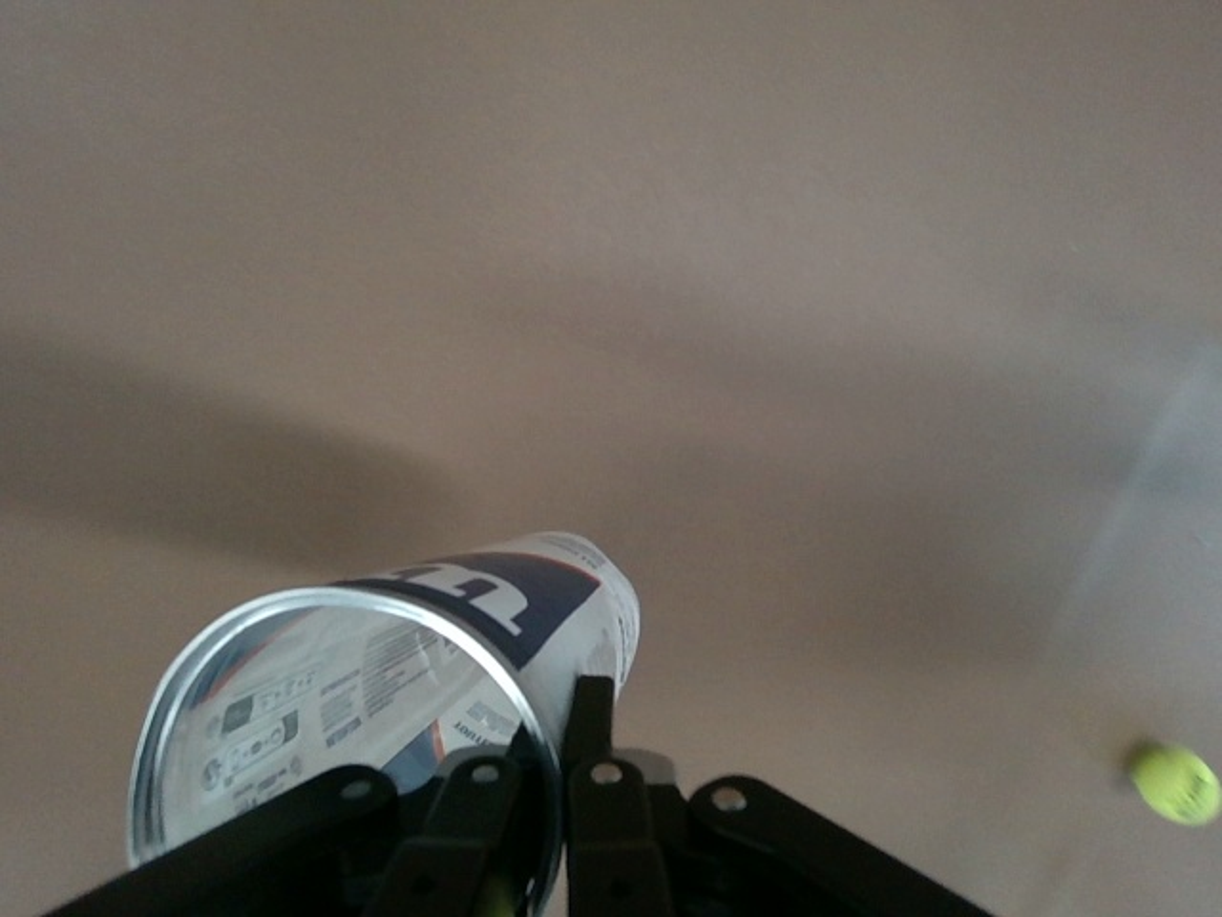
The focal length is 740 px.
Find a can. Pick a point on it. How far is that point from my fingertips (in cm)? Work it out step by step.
Where the fingertips would meet: at (570, 746), depth ≈ 16.4 cm
Can: at (396, 669), depth ≈ 22.7 cm
Ahead = object depth - fingertip depth = 22.7 - 16.4 = 6.3 cm
Right of the fingertips ≈ -5.7 cm
Down from the fingertips ≈ 0.0 cm
Straight-line distance = sqrt(ahead^2 + right^2 + down^2) = sqrt(6.3^2 + (-5.7)^2 + 0.0^2) = 8.5 cm
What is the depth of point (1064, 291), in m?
0.51
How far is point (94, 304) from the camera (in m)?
0.32
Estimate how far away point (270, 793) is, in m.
0.18
